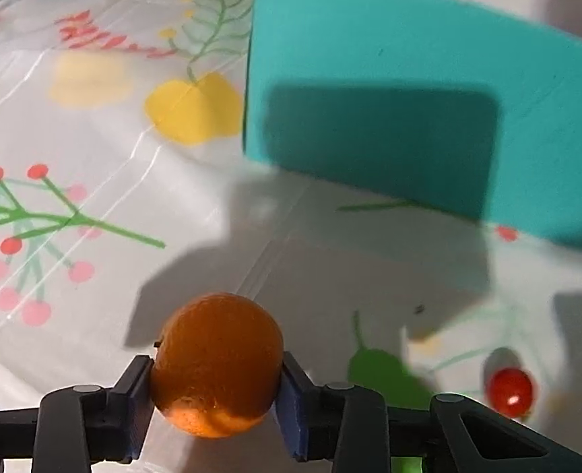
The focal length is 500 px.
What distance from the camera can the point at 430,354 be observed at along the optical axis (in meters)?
0.200

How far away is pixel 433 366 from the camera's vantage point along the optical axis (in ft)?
0.645

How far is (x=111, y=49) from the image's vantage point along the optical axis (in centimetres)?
30.1

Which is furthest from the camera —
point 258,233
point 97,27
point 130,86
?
point 97,27

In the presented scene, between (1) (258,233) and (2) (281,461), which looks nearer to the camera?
(2) (281,461)

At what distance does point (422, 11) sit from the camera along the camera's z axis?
174mm

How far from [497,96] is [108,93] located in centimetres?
20.9

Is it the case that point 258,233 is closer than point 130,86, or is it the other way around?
point 258,233

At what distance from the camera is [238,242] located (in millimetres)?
221

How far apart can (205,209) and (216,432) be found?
12.7 centimetres

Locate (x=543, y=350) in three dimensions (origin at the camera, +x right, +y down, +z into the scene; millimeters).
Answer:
(118, 51, 208)

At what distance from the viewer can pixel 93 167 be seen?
0.782ft

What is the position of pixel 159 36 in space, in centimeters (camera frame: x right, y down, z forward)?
(-8.6, -13.9, 32.0)

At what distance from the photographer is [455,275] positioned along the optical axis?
0.744ft

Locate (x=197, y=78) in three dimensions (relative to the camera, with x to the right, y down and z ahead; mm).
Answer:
(-53, -93, 282)

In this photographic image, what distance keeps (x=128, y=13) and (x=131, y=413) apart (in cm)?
32.8

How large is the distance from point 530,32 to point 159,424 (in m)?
0.201

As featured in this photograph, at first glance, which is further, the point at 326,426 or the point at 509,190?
the point at 509,190

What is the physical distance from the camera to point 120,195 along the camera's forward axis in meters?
0.229

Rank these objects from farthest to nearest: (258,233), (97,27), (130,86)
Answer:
1. (97,27)
2. (130,86)
3. (258,233)

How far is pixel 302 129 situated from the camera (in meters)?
0.231

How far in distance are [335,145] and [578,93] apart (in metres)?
0.116

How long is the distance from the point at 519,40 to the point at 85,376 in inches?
8.27
